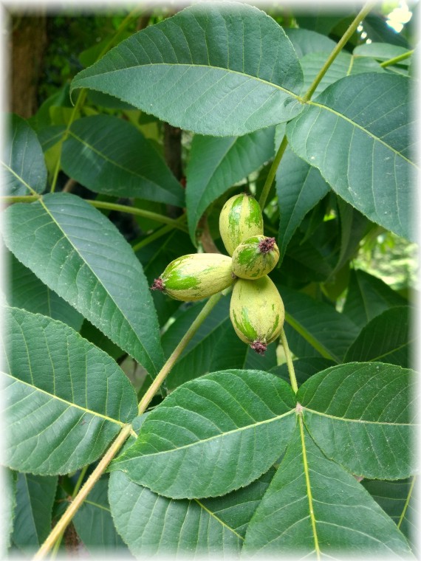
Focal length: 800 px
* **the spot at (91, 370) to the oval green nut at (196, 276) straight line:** 56 millimetres
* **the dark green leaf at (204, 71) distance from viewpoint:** 326 millimetres
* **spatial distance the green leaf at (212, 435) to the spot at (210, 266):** 68 millimetres
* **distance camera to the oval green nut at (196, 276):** 318 millimetres
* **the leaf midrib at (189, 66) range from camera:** 327 millimetres
